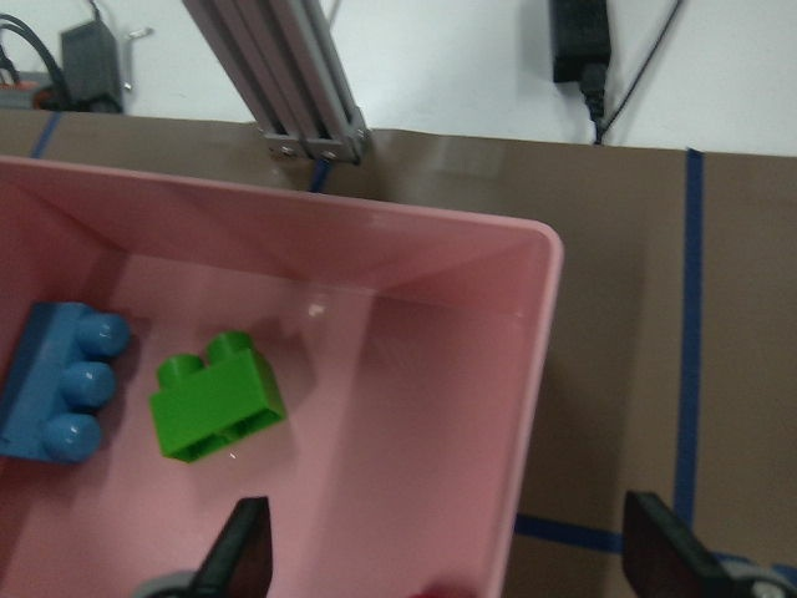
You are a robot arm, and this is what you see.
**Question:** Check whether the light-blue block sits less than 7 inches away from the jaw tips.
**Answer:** no

